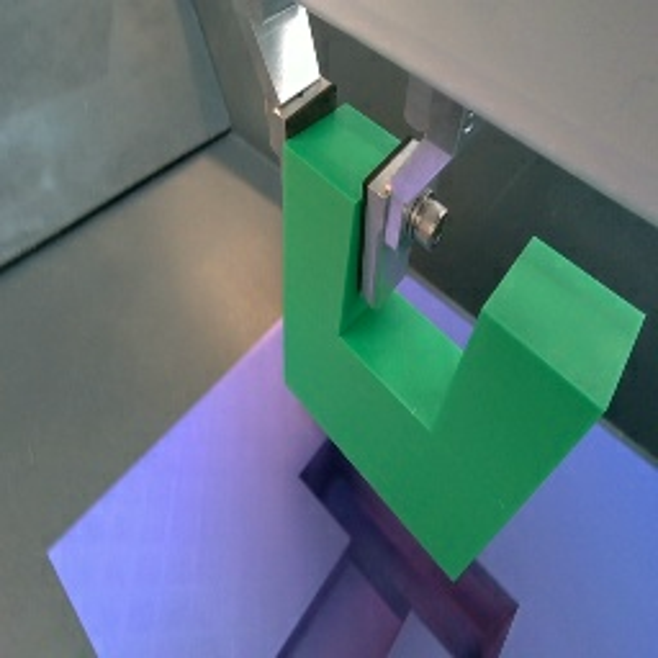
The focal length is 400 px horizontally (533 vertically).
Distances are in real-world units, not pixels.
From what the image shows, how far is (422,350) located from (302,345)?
0.166 ft

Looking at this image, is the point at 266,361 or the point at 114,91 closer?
the point at 266,361

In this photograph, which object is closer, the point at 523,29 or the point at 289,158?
the point at 523,29

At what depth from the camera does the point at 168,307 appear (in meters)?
0.325

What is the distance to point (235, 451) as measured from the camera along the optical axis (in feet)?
0.681

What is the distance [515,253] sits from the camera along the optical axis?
0.304 meters

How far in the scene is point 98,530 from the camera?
184mm

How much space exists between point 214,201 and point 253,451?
0.244 metres

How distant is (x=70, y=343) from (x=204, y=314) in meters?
0.100

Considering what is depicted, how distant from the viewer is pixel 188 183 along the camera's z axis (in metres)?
0.408

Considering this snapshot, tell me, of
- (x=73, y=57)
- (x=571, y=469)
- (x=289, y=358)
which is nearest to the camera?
(x=289, y=358)

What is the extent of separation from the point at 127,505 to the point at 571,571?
211 millimetres

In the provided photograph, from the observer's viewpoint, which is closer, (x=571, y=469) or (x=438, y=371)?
(x=438, y=371)

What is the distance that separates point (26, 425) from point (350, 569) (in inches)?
8.96

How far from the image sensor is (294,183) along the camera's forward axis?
0.423 feet

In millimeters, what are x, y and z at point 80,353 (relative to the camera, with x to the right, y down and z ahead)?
(-181, 14, 299)

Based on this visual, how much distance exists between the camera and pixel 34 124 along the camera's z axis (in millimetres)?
352

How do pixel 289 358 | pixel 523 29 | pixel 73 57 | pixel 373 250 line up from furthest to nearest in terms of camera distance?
pixel 73 57 > pixel 289 358 > pixel 373 250 > pixel 523 29

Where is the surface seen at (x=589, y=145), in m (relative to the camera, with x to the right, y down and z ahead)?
(0.042, -0.021, 0.062)

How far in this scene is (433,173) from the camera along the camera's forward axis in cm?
10.6

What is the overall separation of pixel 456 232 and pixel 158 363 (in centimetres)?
25.0

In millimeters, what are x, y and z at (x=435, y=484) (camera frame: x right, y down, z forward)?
(40, 41, 141)

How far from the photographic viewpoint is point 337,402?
0.165 m
